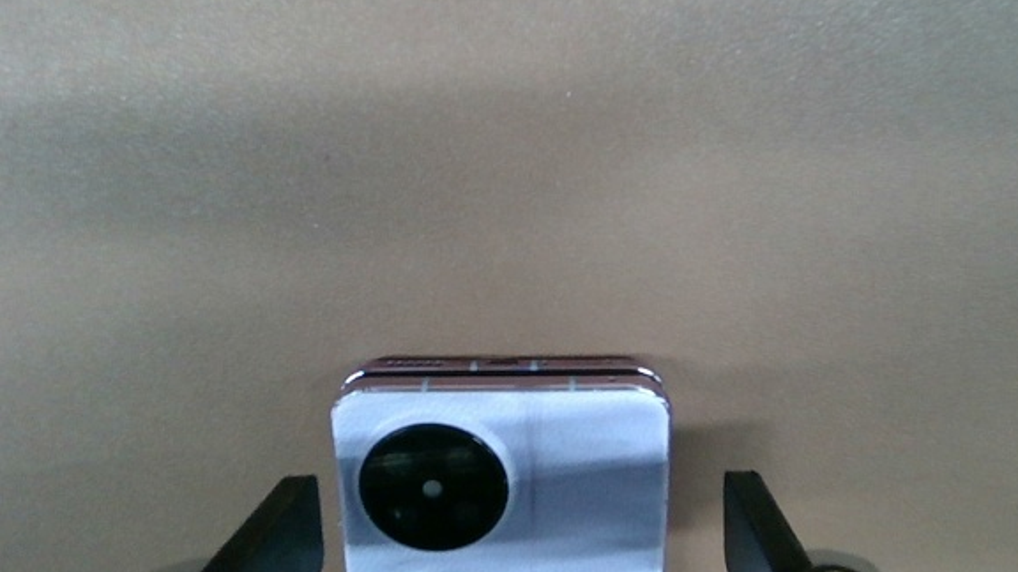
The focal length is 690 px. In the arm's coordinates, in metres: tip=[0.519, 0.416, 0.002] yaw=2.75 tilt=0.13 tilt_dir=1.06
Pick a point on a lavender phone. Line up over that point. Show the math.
Lavender phone: pixel (502, 516)
Spot straight below the gripper: (523, 484)
Offset right in the picture ≈ -0.003 m
Offset up in the picture ≈ 0.003 m
Picture right, in the arm's axes = (cos(yaw), sin(yaw)) = (cos(2.75), sin(2.75)) = (-0.924, 0.382)
Picture up, in the arm's axes = (-sin(yaw), cos(yaw)) = (-0.382, -0.924)
Move = offset right * picture right + offset up * picture up = -0.003 * (-0.924, 0.382) + 0.003 * (-0.382, -0.924) = (0.002, -0.004) m
Goal = tip + move = (0.519, 0.416) + (0.002, -0.004) = (0.521, 0.412) m
Length of the move = sqrt(0.002^2 + (-0.004)^2) = 0.004 m
Lined up before moving (within 0.02 m)? 0.004 < 0.02, so yes
